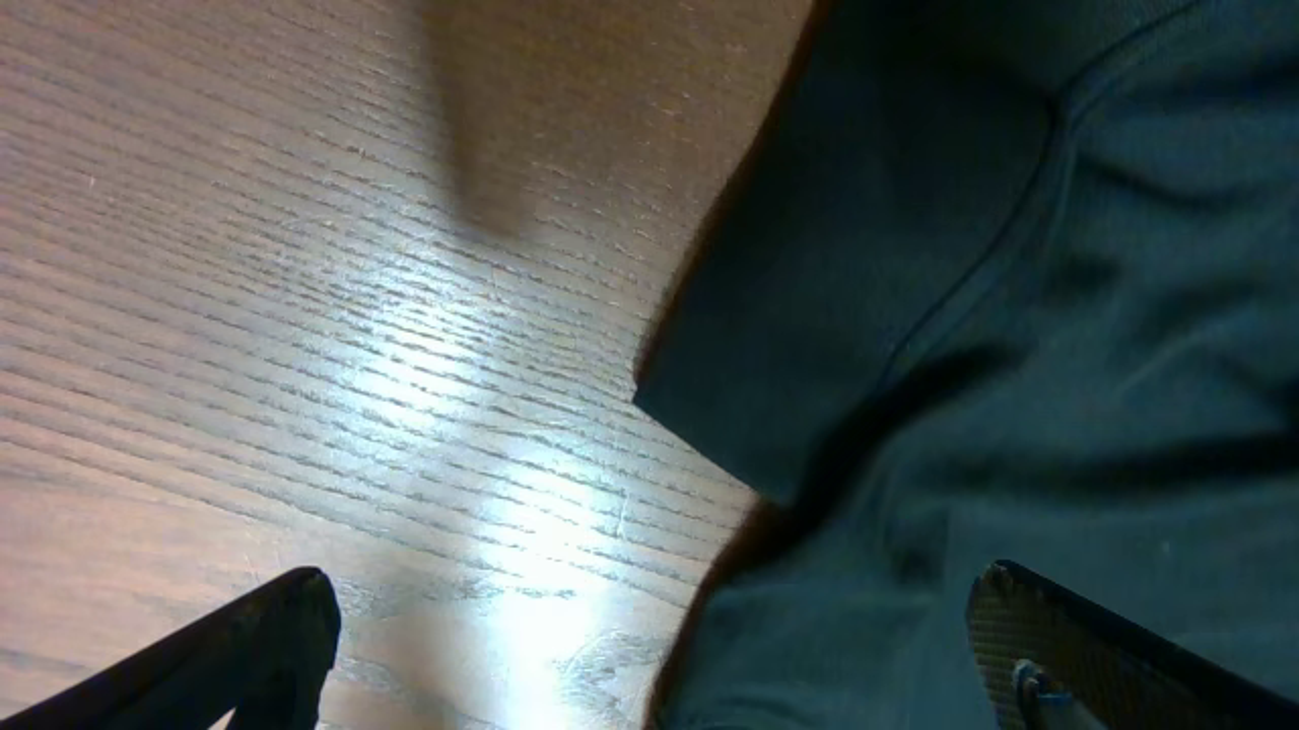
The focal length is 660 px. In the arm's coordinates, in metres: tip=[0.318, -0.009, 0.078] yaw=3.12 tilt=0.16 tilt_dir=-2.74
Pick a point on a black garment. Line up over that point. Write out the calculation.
Black garment: at (977, 355)
Spot straight below the gripper: (604, 364)
Gap right in the picture ≈ 0.107 m
Gap up in the picture ≈ -0.001 m
Picture right, in the arm's axes = (cos(yaw), sin(yaw)) = (cos(3.12), sin(3.12)) = (-1.000, 0.022)
Picture up, in the arm's axes = (-sin(yaw), cos(yaw)) = (-0.022, -1.000)
Move = gap right × picture right + gap up × picture up = 0.107 × (-1.000, 0.022) + (-0.001) × (-0.022, -1.000) = (-0.107, 0.003) m
Goal = tip + move = (0.318, -0.009) + (-0.107, 0.003) = (0.211, -0.006) m
Length of the move = √((-0.107)² + 0.003²) = 0.107 m
Lined up before moving (within 0.02 m)? 0.107 ≥ 0.02, so no
